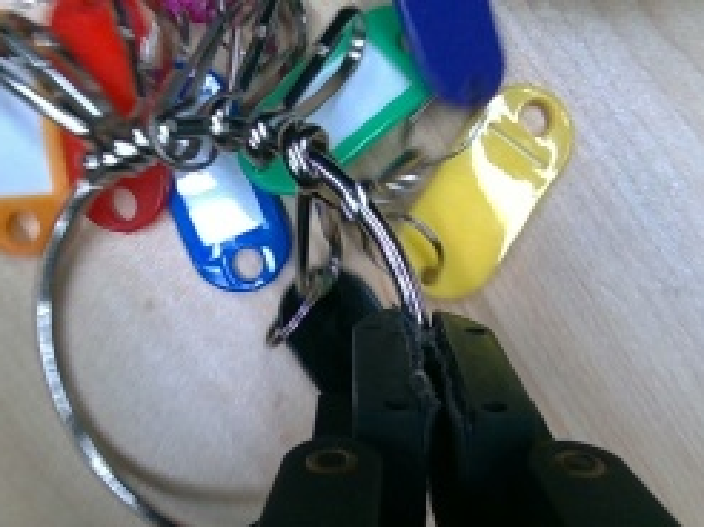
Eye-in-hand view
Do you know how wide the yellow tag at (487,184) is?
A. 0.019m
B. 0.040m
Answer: A
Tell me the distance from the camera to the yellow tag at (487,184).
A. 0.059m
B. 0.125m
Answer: B
